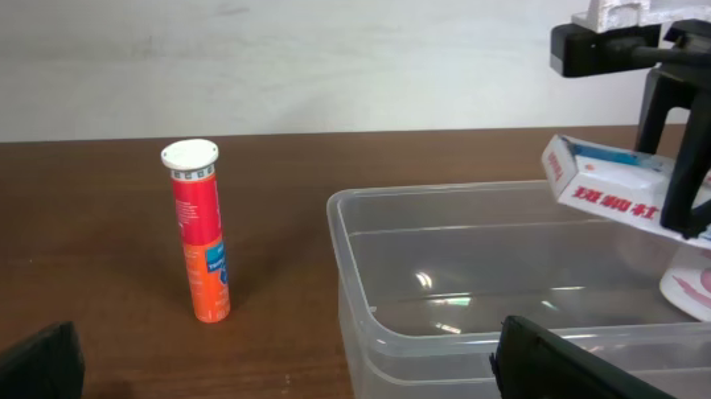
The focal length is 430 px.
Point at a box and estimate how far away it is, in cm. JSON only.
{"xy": [611, 181], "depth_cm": 24.1}
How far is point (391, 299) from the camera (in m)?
0.341
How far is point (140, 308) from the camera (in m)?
0.337
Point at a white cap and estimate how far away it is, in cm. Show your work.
Pixel: (188, 155)
Opposite edges: (161, 154), (217, 154)
Size in the image = 217 - 161 = 56 px
Actual size ≈ 3.4 cm
Distance = focal length · actual size / size in the image = 430 · 3.4 / 56 = 26.1 cm
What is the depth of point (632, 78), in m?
0.626
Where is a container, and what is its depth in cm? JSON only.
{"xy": [460, 255], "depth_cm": 32.3}
